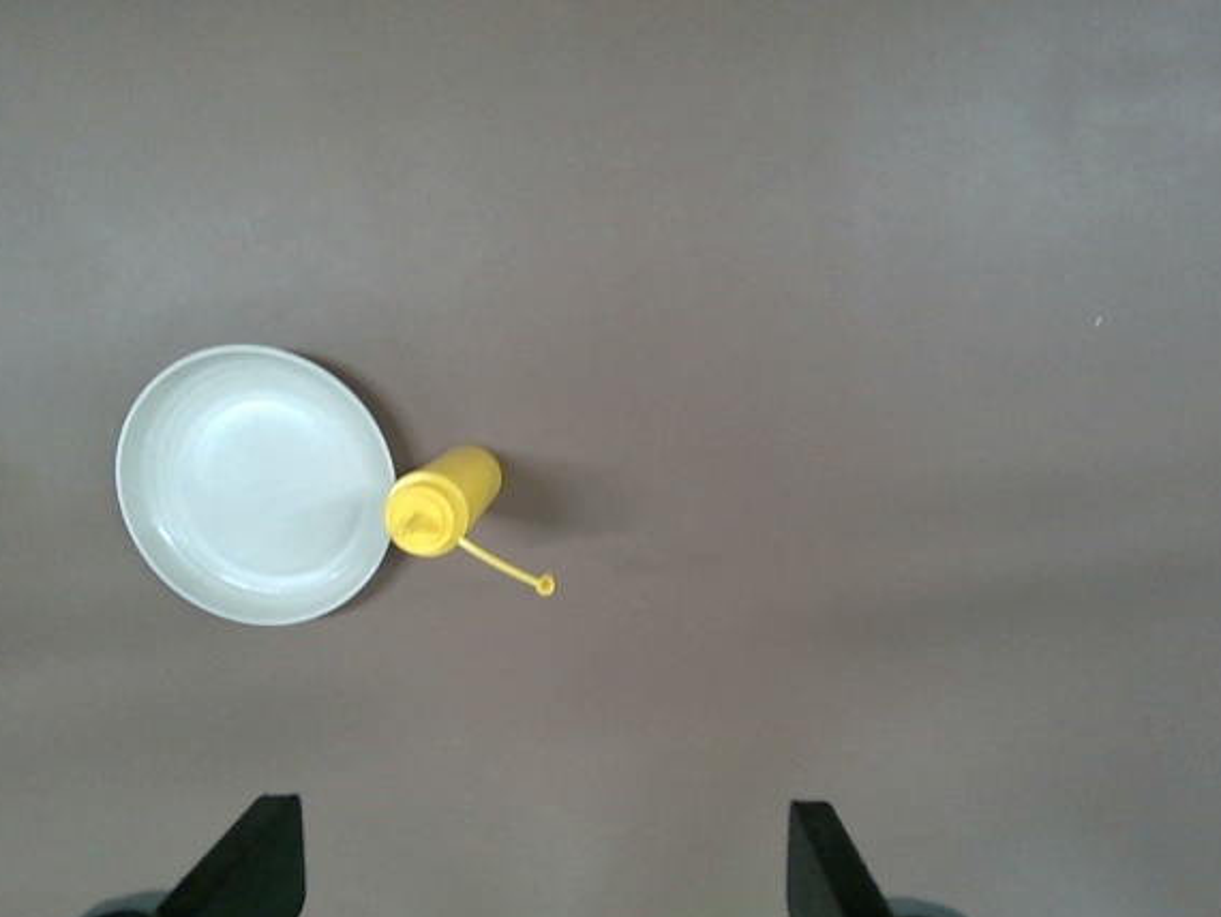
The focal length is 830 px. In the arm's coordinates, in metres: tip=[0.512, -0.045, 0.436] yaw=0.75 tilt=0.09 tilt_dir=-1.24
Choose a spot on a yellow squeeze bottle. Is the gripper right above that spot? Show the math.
Yellow squeeze bottle: at (438, 502)
Where the gripper would land: (607, 482)
Error right in the picture ≈ -0.087 m
Error up in the picture ≈ 0.012 m (as if seen from straight overhead; perspective puts the point's pixel below the landing spot)
Picture right, in the arm's axes = (cos(yaw), sin(yaw)) = (cos(0.75), sin(0.75)) = (0.732, 0.682)
Picture up, in the arm's axes = (-sin(yaw), cos(yaw)) = (-0.682, 0.732)
Move = error right × picture right + error up × picture up = -0.087 × (0.732, 0.682) + 0.012 × (-0.682, 0.732) = (-0.072, -0.051) m
New position = tip + move = (0.512, -0.045) + (-0.072, -0.051) = (0.440, -0.096) m
Distance to move = √((-0.072)² + (-0.051)²) = 0.088 m
Lined up (within 0.02 m)? 0.088 ≥ 0.02, so no
